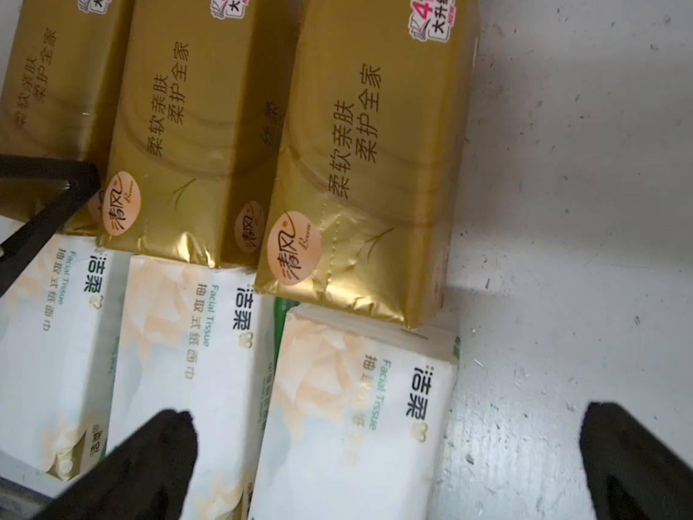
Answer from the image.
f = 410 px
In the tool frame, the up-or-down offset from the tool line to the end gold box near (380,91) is 4.8cm up.
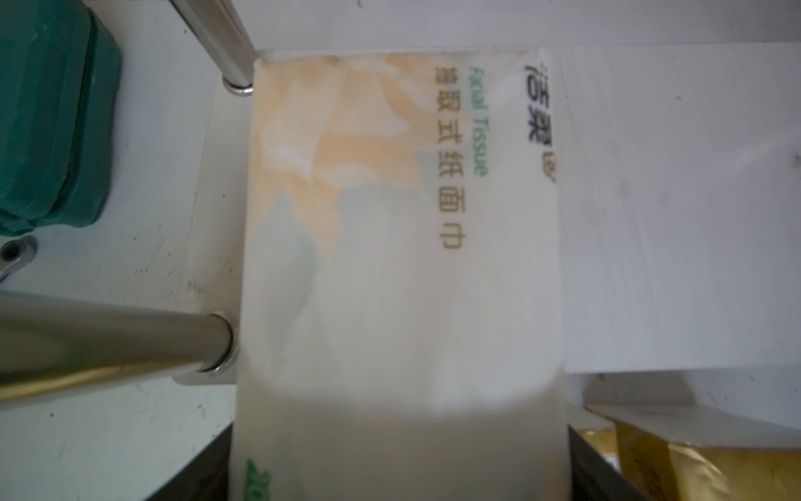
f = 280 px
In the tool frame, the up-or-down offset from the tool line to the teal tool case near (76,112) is 8.0cm up.
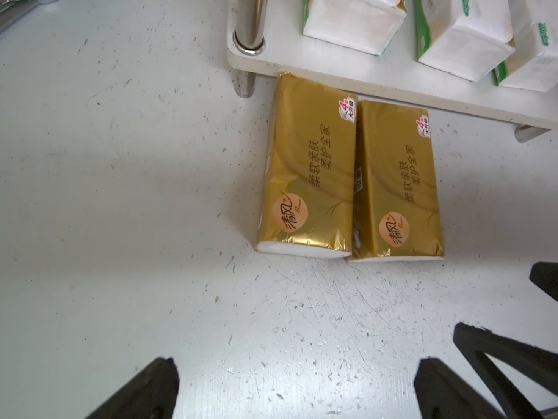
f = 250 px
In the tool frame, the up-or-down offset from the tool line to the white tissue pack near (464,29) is 13.9cm up.
